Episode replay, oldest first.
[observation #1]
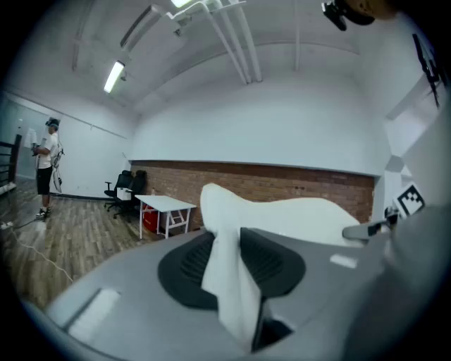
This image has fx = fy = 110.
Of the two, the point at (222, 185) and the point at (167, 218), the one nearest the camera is the point at (167, 218).
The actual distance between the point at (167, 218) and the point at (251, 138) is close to 1.394 metres.
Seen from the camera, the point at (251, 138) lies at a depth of 1.205 metres.
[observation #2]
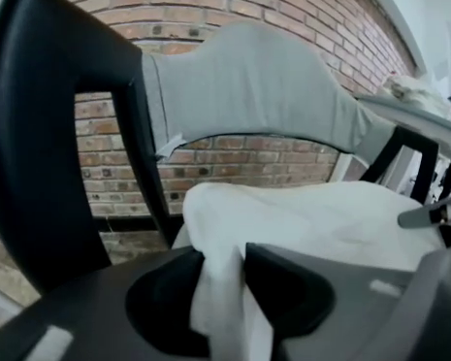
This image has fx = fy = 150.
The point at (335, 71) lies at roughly 0.472 metres from the camera.
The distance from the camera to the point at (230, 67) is 0.232 metres.
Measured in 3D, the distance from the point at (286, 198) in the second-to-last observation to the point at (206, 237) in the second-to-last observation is 1.263 metres.
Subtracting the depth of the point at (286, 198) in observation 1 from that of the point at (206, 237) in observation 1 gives -1.030 metres.
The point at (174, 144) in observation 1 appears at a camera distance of 1.746 metres.
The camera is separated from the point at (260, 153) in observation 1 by 1.157 metres.
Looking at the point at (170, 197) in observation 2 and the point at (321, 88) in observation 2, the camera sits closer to the point at (321, 88) in observation 2.
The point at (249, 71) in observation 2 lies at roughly 0.256 metres from the camera.
